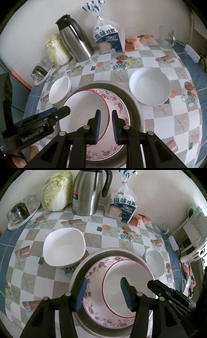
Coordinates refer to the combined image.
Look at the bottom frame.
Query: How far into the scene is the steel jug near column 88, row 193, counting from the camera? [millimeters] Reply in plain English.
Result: The range from the camera to the steel jug near column 88, row 193 is 229 mm.
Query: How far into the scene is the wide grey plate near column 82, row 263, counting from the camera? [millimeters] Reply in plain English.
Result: The range from the camera to the wide grey plate near column 82, row 263 is 168 mm.
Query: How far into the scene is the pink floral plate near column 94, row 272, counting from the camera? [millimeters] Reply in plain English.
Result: The range from the camera to the pink floral plate near column 94, row 272 is 183 mm.
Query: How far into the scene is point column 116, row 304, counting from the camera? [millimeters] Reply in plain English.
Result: The range from the camera to point column 116, row 304 is 168 mm.
